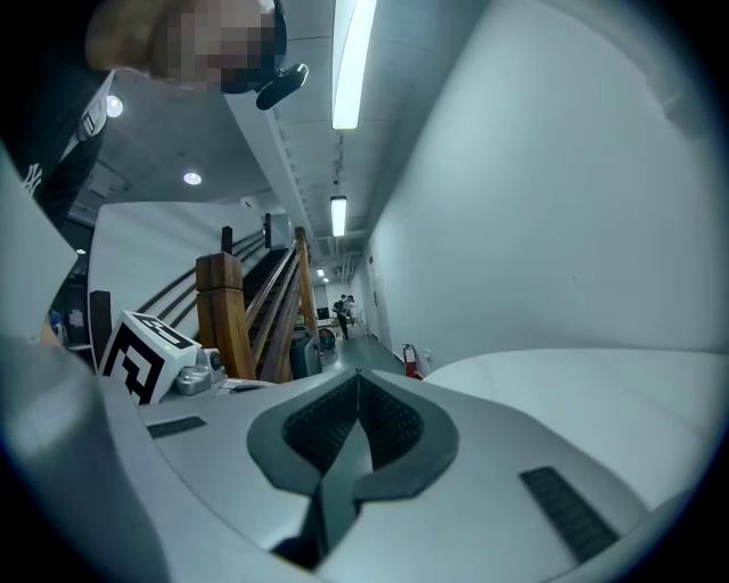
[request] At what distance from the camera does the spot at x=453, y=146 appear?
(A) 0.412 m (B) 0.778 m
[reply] (B)
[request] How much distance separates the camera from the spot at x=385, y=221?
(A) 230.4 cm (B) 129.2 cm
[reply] (A)
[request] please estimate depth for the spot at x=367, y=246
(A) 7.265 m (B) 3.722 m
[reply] (B)
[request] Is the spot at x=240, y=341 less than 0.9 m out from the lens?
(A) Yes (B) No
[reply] (A)
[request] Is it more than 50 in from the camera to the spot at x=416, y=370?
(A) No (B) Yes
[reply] (B)
